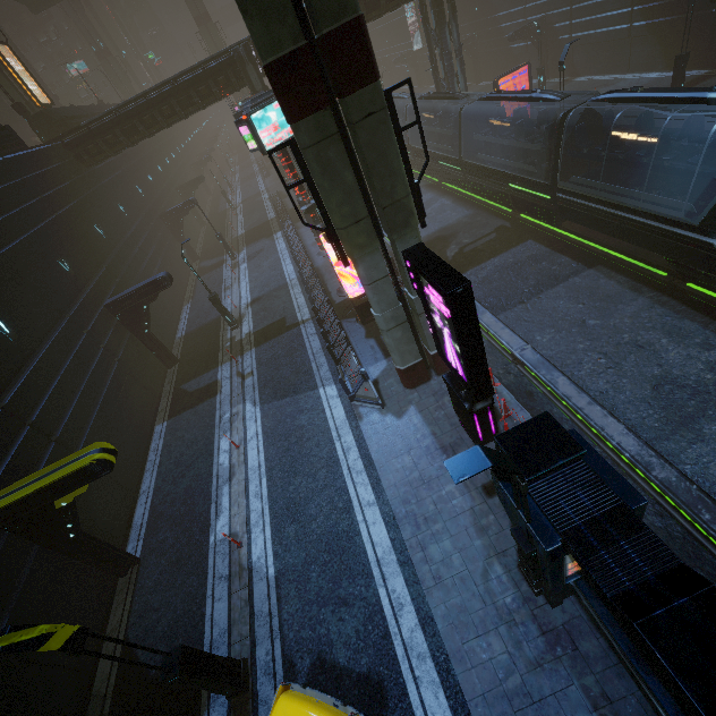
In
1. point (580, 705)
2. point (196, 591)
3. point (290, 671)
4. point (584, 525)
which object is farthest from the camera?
point (196, 591)

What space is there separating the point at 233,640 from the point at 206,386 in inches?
472

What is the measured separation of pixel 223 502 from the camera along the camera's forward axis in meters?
13.1

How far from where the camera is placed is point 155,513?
13.9 m

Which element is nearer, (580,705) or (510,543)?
(580,705)

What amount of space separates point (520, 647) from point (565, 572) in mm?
2010

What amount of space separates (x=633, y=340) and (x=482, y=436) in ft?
23.9

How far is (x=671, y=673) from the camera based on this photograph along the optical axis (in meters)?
4.06

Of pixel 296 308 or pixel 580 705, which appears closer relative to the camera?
pixel 580 705

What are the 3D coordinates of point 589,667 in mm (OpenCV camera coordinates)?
(4428, 5922, 6931)

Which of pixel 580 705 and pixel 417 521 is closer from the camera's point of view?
pixel 580 705

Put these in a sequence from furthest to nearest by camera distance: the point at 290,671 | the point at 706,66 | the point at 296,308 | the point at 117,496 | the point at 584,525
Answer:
the point at 706,66 → the point at 296,308 → the point at 117,496 → the point at 290,671 → the point at 584,525

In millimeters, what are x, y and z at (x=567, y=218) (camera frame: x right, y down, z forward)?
(9387, -6286, 16281)

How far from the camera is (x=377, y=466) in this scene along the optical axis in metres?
11.8

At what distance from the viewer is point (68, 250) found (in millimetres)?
18577

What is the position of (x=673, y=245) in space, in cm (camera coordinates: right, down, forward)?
(1051, -376, 1208)

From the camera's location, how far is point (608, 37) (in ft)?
93.1

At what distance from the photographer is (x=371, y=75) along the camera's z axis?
7698 millimetres

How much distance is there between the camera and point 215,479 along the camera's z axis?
14.0m

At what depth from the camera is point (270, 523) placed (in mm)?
11735

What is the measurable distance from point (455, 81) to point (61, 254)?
28201mm

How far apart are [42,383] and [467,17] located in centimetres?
5550

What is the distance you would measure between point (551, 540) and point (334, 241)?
26.9ft
